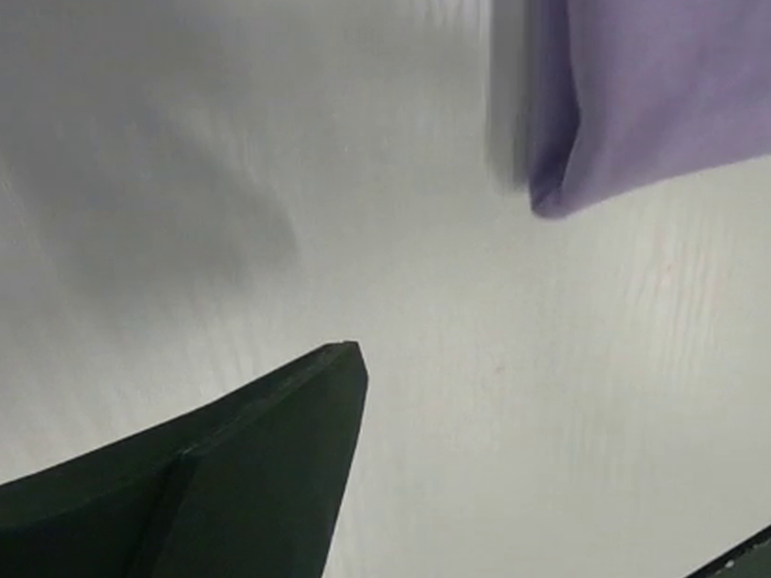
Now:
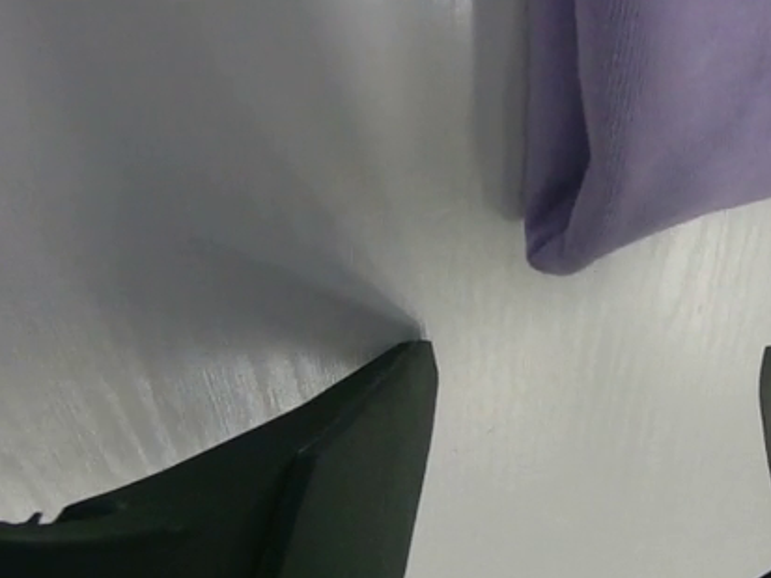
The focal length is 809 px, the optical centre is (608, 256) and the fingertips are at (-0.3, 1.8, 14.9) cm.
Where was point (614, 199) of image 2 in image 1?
[598, 156]
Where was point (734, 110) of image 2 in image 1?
[686, 89]
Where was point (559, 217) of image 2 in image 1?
[556, 173]
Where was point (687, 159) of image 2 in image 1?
[653, 126]
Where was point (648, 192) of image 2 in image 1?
[624, 153]
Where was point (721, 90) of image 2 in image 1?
[675, 72]
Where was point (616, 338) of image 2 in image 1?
[581, 313]
